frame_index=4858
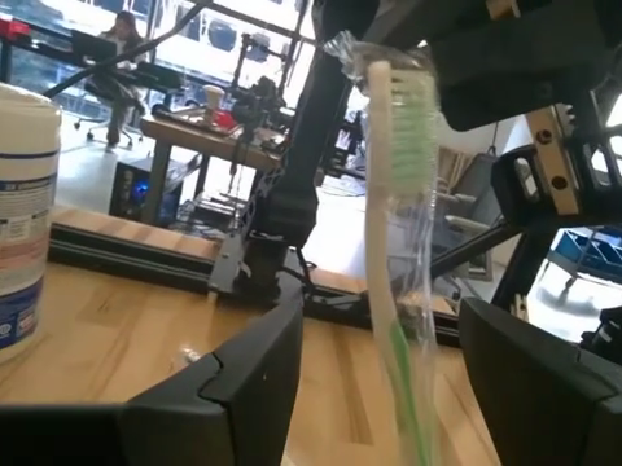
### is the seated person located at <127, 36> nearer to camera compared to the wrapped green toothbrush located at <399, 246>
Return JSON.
{"answer": false}

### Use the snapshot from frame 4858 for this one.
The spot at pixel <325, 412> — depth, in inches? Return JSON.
{"answer_in": 16.2}

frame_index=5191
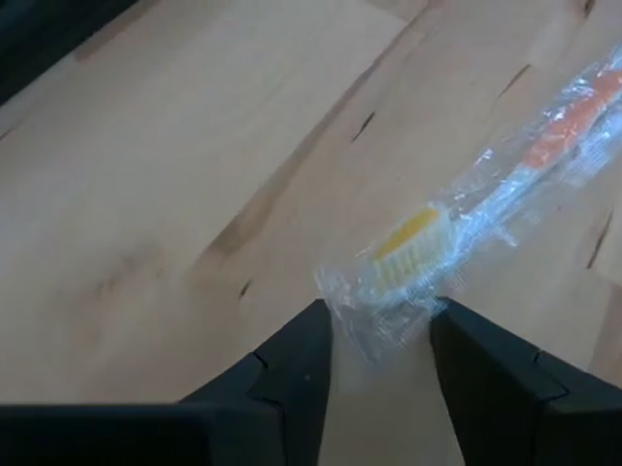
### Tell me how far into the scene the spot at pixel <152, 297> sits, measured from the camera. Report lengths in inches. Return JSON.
{"answer_in": 4.4}

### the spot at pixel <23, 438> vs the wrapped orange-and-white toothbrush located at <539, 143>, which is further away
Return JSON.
{"answer": "wrapped orange-and-white toothbrush located at <539, 143>"}

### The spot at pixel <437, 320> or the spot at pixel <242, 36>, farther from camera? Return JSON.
{"answer": "spot at pixel <242, 36>"}

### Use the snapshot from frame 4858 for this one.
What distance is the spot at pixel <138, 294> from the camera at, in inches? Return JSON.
{"answer_in": 20.4}

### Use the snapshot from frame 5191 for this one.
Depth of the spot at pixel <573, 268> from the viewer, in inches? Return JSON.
{"answer_in": 4.1}

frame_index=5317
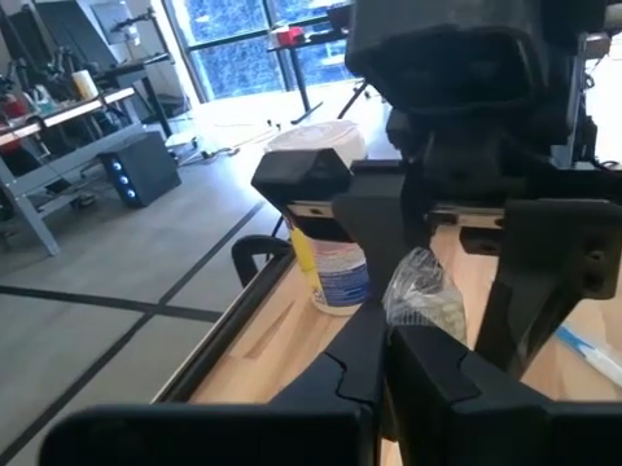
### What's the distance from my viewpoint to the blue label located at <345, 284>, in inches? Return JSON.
{"answer_in": 18.8}

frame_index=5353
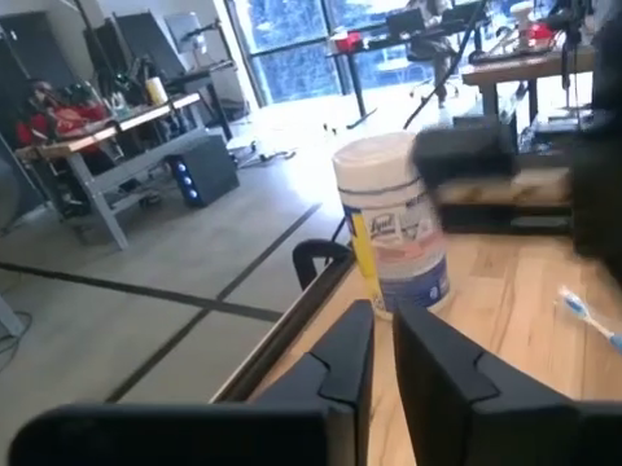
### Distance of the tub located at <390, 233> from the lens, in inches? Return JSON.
{"answer_in": 17.4}

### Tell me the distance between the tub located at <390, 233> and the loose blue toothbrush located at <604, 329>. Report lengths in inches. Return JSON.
{"answer_in": 9.4}

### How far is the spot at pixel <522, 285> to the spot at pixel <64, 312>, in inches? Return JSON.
{"answer_in": 114.5}

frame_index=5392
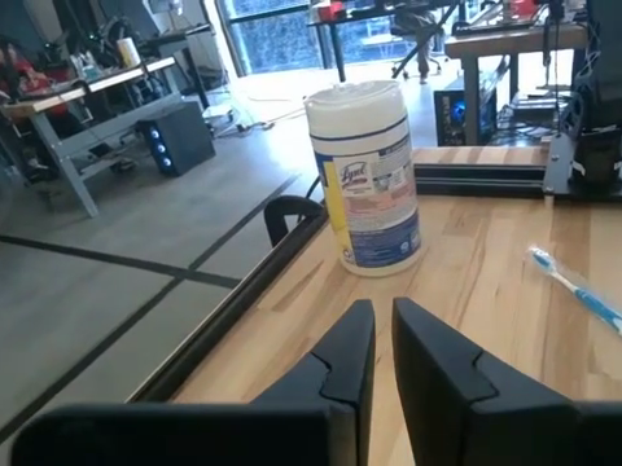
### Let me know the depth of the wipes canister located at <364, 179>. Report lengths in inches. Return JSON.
{"answer_in": 17.0}

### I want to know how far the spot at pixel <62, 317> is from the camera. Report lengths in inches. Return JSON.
{"answer_in": 86.9}

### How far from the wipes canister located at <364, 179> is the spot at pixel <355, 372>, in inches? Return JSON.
{"answer_in": 14.9}

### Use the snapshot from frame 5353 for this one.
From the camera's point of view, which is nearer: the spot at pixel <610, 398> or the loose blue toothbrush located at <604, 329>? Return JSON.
{"answer": "spot at pixel <610, 398>"}

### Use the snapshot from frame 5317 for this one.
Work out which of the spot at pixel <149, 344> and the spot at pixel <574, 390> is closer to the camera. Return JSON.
{"answer": "spot at pixel <574, 390>"}

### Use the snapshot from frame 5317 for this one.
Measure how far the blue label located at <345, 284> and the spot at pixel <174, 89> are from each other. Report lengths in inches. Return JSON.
{"answer_in": 195.6}

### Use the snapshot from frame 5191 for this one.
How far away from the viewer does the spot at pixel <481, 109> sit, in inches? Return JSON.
{"answer_in": 5.0}

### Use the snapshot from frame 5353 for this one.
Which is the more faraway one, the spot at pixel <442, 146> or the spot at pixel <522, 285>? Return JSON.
{"answer": "spot at pixel <522, 285>"}

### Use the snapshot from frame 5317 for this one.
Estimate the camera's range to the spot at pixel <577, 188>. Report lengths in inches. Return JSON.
{"answer_in": 4.8}

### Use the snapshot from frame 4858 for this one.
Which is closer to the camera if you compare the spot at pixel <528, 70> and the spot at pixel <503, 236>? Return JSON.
{"answer": "spot at pixel <528, 70>"}

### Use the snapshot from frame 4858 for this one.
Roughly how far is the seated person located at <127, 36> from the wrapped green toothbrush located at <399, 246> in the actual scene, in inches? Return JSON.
{"answer_in": 177.1}

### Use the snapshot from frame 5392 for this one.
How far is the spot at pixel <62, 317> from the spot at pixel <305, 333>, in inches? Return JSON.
{"answer_in": 85.5}

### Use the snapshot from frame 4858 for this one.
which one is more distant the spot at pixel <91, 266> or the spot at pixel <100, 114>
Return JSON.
{"answer": "spot at pixel <100, 114>"}

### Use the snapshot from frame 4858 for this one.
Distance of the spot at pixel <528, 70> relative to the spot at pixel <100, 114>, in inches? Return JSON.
{"answer_in": 179.4}

